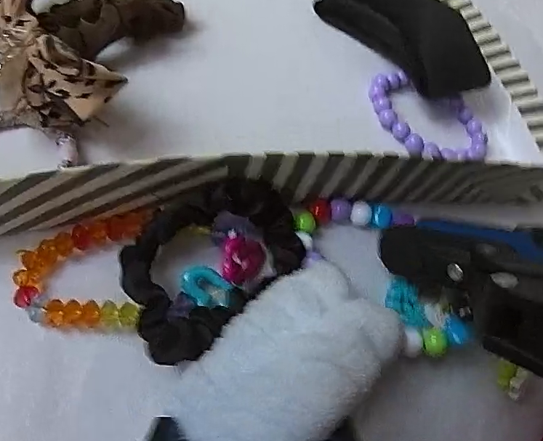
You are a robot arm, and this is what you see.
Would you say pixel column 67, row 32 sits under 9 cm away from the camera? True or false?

False.

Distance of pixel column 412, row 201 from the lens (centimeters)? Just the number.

19.3

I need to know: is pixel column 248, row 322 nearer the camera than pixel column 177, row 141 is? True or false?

True.

